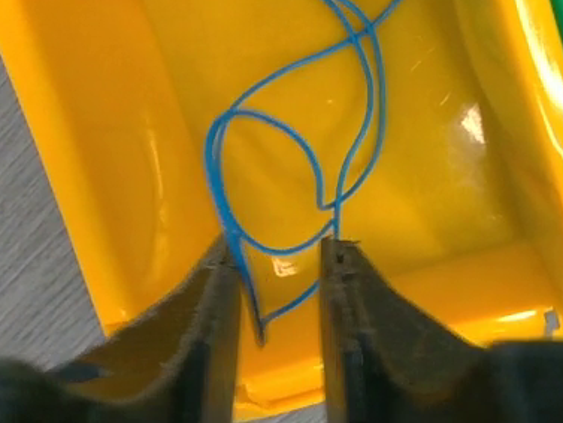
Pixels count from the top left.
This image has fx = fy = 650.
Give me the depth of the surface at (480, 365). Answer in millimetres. 34 mm
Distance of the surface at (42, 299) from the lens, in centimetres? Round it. 26 cm
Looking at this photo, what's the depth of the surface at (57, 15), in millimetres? 159 mm
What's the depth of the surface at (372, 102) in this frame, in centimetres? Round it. 21 cm
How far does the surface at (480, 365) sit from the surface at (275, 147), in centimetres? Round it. 19 cm
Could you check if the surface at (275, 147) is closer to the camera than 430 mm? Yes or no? Yes
